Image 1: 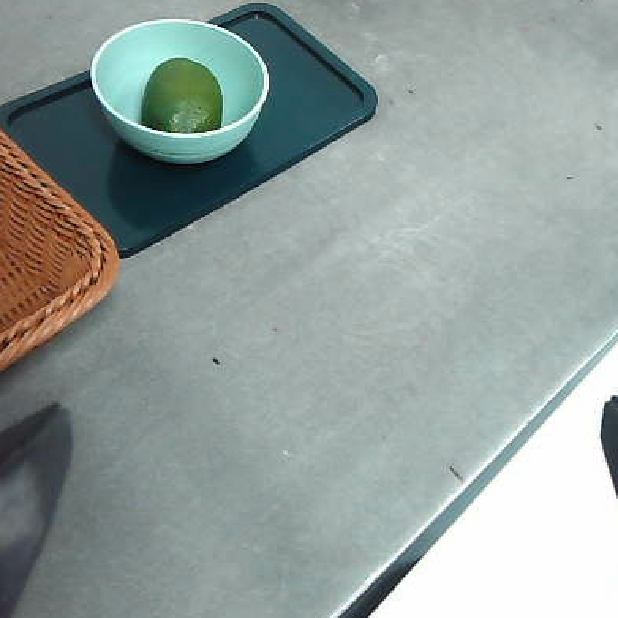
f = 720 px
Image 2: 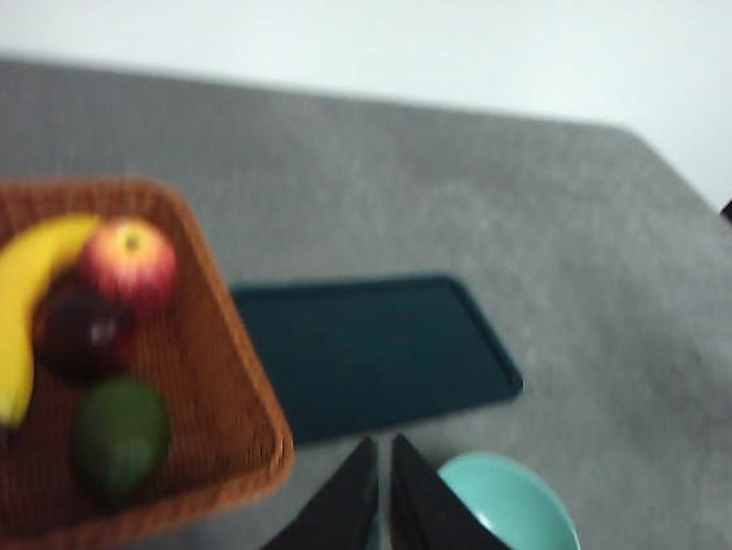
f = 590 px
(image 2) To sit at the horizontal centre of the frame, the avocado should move right.
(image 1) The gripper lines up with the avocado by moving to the left.
